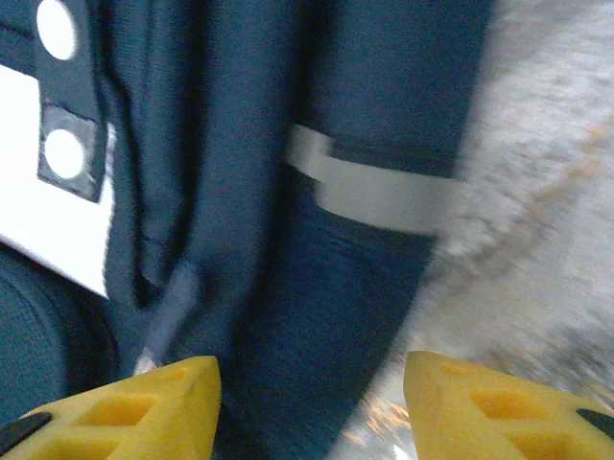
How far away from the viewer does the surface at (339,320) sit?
4.1 inches

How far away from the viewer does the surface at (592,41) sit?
3.3 inches

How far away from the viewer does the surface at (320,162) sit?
3.8 inches

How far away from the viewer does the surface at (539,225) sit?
3.6 inches

